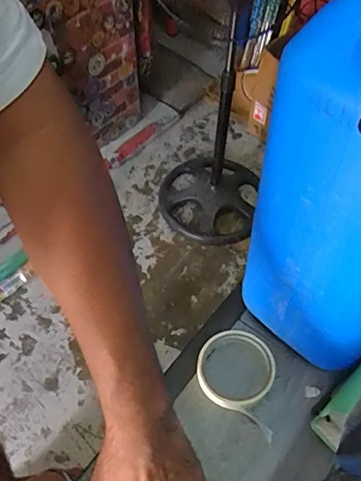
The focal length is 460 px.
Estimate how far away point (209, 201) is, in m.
1.688
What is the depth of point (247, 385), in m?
0.526
